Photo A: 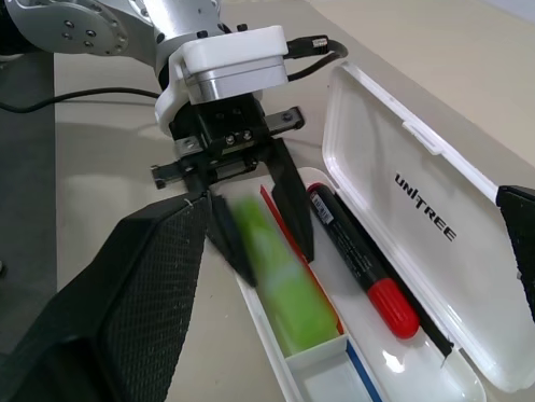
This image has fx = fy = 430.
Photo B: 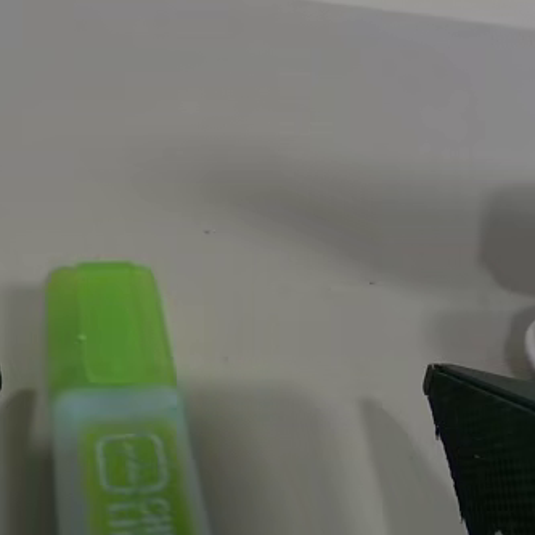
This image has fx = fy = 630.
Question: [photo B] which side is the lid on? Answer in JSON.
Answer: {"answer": "left"}

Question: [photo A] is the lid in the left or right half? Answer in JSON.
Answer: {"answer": "right"}

